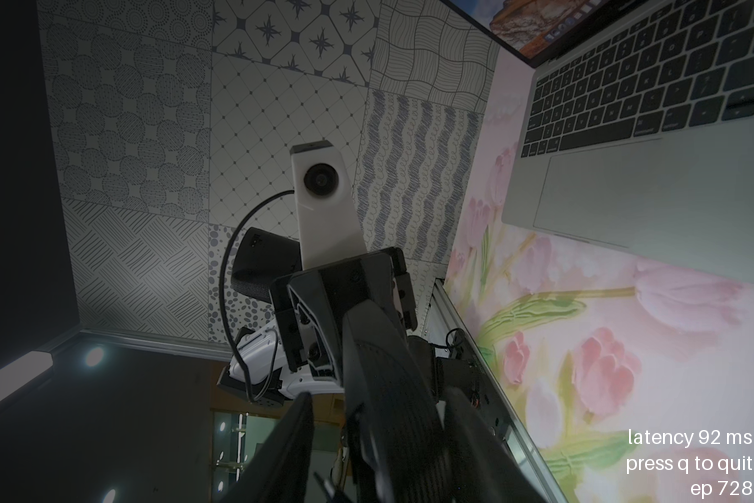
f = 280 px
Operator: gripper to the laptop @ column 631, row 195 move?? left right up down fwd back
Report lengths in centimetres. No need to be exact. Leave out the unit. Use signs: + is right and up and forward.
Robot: (+22, +1, +18)
